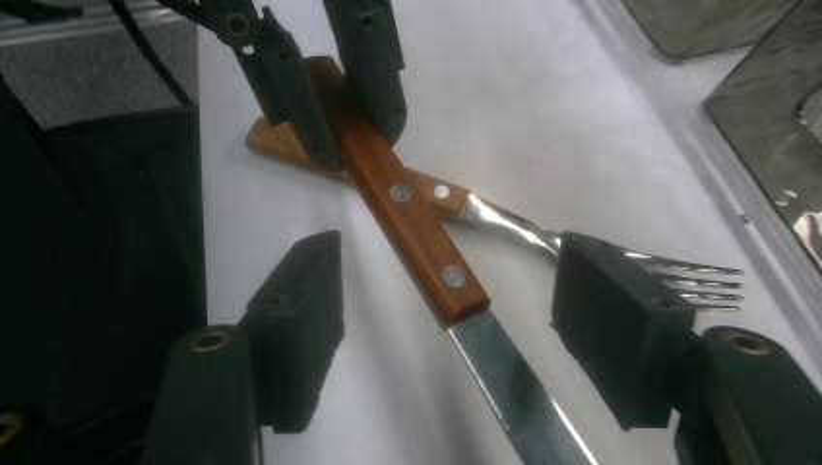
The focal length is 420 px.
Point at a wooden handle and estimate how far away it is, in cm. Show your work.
Location: (404, 214)
Edges: (367, 202), (408, 176)
Span in the image = sqrt((408 - 367)^2 + (202 - 176)^2) = 49 px
True span: about 1.3 cm
Distance from the camera = focal length * true span / span in the image = 420 * 1.3 / 49 = 11.1 cm
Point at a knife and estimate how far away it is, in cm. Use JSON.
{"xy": [545, 440], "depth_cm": 8.5}
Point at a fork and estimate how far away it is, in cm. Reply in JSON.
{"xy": [700, 283], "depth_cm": 17.1}
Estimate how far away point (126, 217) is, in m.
0.21
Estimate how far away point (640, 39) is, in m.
0.23
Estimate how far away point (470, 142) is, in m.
0.19
